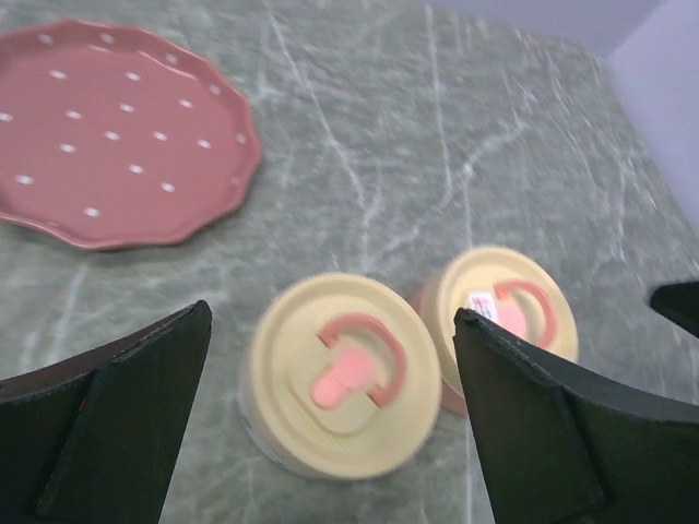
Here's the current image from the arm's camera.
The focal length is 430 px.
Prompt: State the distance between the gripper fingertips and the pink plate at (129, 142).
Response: 24.6 centimeters

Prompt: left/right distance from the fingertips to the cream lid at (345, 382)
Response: right 0.4 centimeters

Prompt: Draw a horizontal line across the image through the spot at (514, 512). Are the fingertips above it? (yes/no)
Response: yes

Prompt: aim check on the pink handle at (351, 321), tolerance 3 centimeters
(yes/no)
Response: no

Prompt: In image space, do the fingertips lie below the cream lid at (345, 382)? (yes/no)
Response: no

